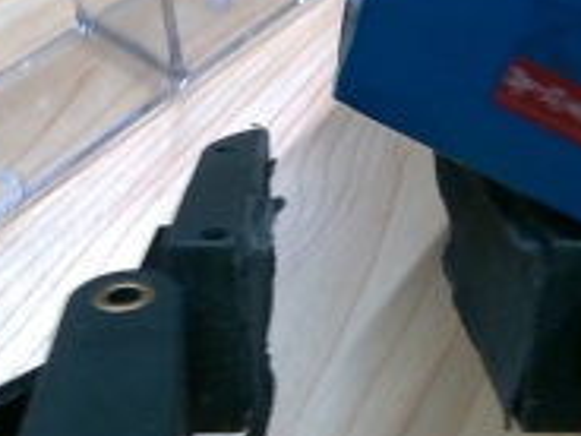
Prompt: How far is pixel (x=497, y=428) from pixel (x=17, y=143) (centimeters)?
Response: Looks like 15 cm.

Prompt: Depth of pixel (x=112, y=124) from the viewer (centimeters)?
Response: About 20 cm.

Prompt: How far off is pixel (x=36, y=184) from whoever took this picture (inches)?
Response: Around 7 in.

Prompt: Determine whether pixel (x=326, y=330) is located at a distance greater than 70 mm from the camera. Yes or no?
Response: yes

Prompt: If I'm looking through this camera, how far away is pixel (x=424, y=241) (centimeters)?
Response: Maybe 18 cm.

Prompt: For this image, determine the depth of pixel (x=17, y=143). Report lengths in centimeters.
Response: 20 cm or so.

